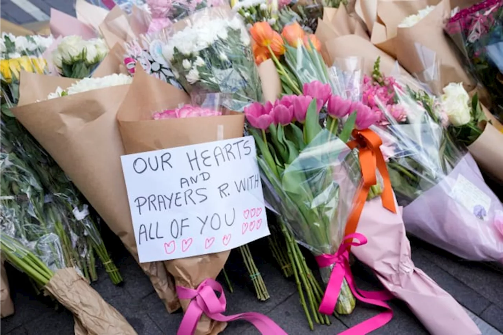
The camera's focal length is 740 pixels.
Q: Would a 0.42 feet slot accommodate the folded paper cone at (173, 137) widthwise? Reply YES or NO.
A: NO
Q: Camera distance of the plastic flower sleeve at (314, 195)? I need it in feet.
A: Approx. 4.7 feet
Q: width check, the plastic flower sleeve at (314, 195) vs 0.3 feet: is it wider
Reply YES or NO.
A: YES
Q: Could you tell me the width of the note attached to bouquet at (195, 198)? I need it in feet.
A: Approx. 0.8 feet
